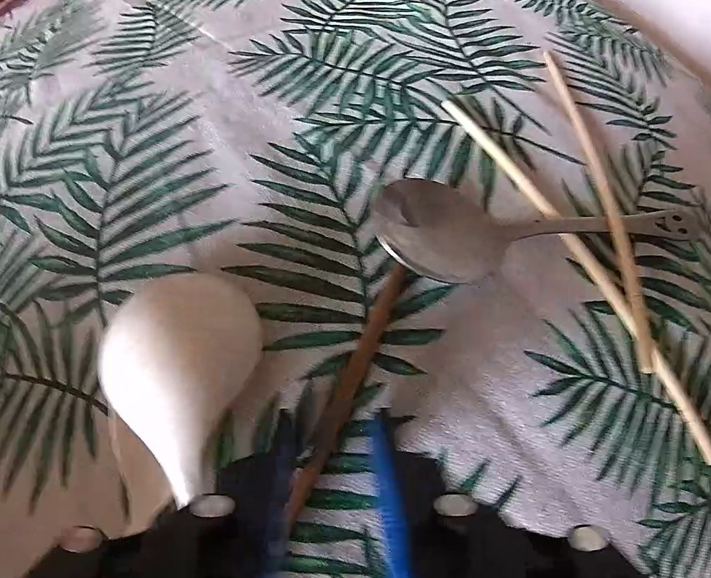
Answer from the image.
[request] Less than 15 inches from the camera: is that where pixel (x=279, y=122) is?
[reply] yes
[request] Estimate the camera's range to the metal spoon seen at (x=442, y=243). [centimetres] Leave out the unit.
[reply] 14.3
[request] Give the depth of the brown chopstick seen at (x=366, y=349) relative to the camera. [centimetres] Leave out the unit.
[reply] 13.7
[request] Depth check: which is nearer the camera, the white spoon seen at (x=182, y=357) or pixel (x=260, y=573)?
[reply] pixel (x=260, y=573)
